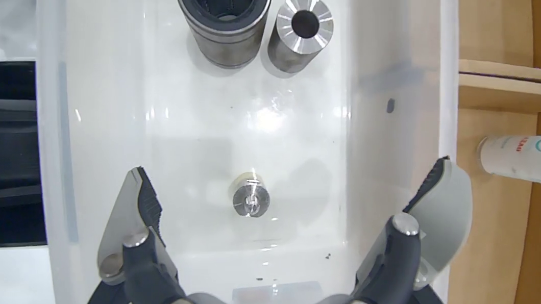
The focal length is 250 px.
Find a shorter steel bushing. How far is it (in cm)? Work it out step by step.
Location: (300, 32)
Opposite edges: (277, 12), (318, 53)
Span in pixels = √((318 − 277)² + (53 − 12)²) = 58 px
Real span ≈ 3.7 cm
Depth = focal length × real span ÷ span in pixels = 250 × 3.7 ÷ 58 = 15.9 cm
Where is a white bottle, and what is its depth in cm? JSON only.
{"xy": [539, 163], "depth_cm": 17.9}
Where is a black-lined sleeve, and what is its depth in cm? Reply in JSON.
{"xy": [224, 9], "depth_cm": 17.2}
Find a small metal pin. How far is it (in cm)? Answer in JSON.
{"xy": [250, 200], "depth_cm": 16.6}
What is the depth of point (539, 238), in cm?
24.1
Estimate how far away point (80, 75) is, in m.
0.177
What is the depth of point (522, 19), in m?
0.233
